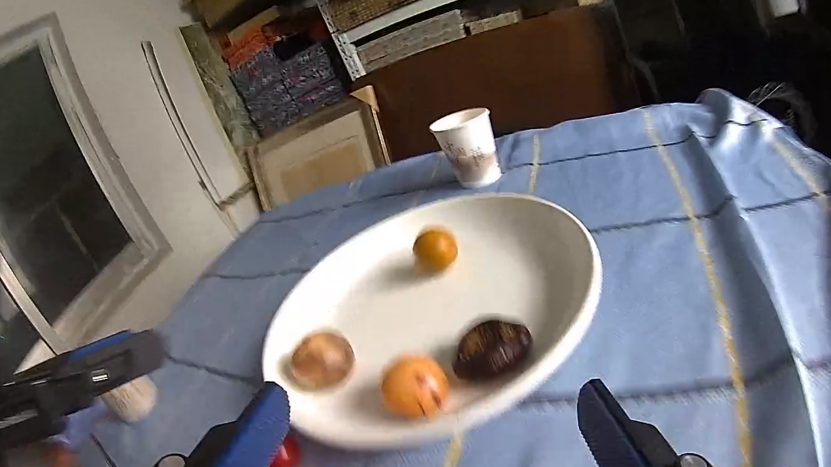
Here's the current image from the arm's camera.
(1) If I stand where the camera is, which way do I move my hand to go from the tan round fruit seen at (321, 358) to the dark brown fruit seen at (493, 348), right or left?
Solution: right
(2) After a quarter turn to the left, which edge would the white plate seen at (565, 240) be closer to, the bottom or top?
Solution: top
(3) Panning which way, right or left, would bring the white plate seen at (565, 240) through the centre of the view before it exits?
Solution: right
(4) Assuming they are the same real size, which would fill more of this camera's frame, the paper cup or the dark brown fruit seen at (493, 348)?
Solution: the dark brown fruit
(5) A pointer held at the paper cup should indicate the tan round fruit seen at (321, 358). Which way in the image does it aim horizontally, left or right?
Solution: left
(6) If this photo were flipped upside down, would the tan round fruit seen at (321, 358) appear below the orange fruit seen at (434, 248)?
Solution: no
